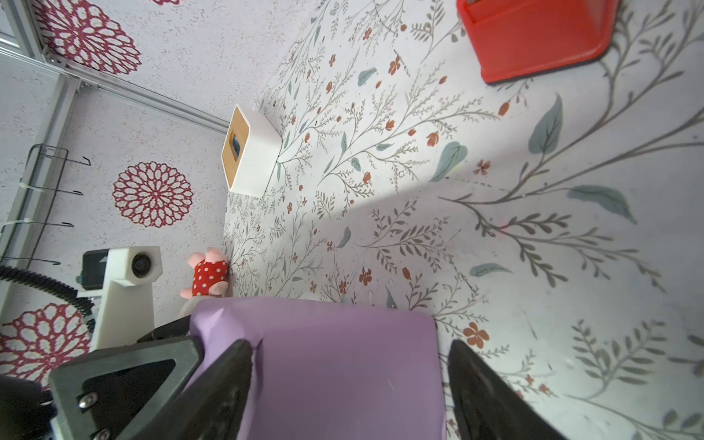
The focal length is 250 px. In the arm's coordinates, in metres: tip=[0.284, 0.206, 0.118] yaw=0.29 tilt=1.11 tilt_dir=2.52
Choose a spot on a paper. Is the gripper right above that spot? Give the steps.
Paper: at (334, 362)
Going straight down, the gripper lands at: (476, 336)
Offset right in the image ~ -0.028 m
Offset up in the image ~ -0.007 m
Image right, in the arm's axes = (cos(yaw), sin(yaw)) = (cos(0.29), sin(0.29)) = (0.958, 0.286)
Image up, in the arm's axes = (-sin(yaw), cos(yaw)) = (-0.286, 0.958)
Move = offset right * image right + offset up * image up = -0.028 * (0.958, 0.286) + (-0.007) * (-0.286, 0.958) = (-0.025, -0.015) m
Target = tip + move = (0.284, 0.206) + (-0.025, -0.015) = (0.259, 0.191) m
Length of the move = sqrt((-0.025)**2 + (-0.015)**2) = 0.029 m
Lined up (within 0.02 m)? 0.029 >= 0.02, so no
